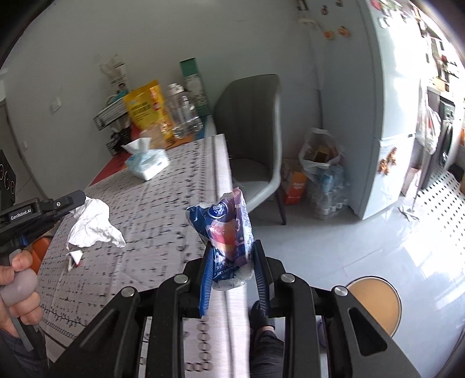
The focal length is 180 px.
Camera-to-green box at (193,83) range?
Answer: about 796mm
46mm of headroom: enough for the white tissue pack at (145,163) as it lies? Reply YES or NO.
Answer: NO
